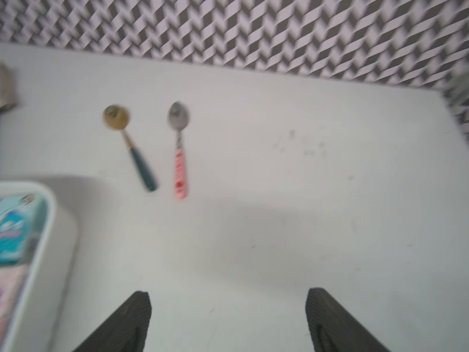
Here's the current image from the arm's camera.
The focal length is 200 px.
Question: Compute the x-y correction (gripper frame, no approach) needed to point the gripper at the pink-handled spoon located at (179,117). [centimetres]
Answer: 5.9 cm to the left and 2.7 cm up

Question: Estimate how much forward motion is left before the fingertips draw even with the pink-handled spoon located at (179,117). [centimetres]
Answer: roughly 29.6 cm

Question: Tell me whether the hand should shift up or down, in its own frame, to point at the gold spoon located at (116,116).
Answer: up

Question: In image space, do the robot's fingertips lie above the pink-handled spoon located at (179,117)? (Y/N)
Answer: N

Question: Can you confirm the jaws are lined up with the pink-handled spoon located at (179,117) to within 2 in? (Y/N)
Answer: N

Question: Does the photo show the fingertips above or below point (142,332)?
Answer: above

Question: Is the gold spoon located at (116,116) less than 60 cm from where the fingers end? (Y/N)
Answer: Y

